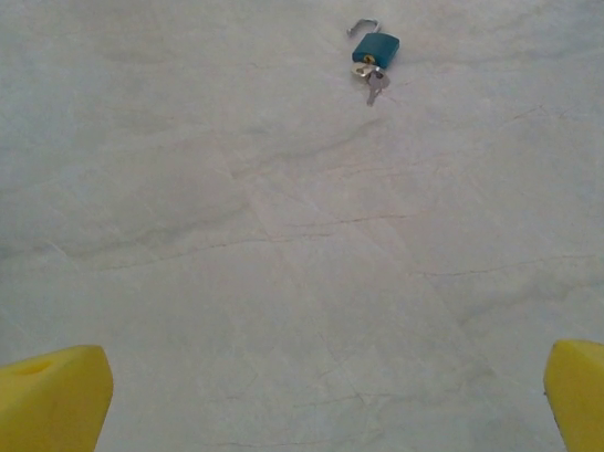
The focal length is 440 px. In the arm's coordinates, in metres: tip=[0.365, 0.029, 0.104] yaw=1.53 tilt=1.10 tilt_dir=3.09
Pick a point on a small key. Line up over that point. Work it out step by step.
Small key: at (372, 82)
Spot straight below the gripper: (324, 436)
Error right in the picture ≈ 0.035 m
Error up in the picture ≈ 0.206 m
Picture right, in the arm's axes = (cos(yaw), sin(yaw)) = (cos(1.53), sin(1.53)) = (0.041, 0.999)
Picture up, in the arm's axes = (-sin(yaw), cos(yaw)) = (-0.999, 0.041)
Move = error right × picture right + error up × picture up = 0.035 × (0.041, 0.999) + 0.206 × (-0.999, 0.041) = (-0.204, 0.043) m
Target = tip + move = (0.365, 0.029) + (-0.204, 0.043) = (0.161, 0.072) m
Length of the move = √((-0.204)² + 0.043²) = 0.208 m
Lined up to begin with (within 0.02 m)? 0.208 ≥ 0.02, so no
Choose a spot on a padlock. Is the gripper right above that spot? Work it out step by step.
Padlock: at (375, 46)
Spot straight below the gripper: (324, 436)
Error right in the picture ≈ 0.038 m
Error up in the picture ≈ 0.229 m
Picture right, in the arm's axes = (cos(yaw), sin(yaw)) = (cos(1.53), sin(1.53)) = (0.041, 0.999)
Picture up, in the arm's axes = (-sin(yaw), cos(yaw)) = (-0.999, 0.041)
Move = error right × picture right + error up × picture up = 0.038 × (0.041, 0.999) + 0.229 × (-0.999, 0.041) = (-0.227, 0.047) m
Target = tip + move = (0.365, 0.029) + (-0.227, 0.047) = (0.138, 0.076) m
Length of the move = √((-0.227)² + 0.047²) = 0.232 m
Lined up (within 0.02 m)? 0.232 ≥ 0.02, so no
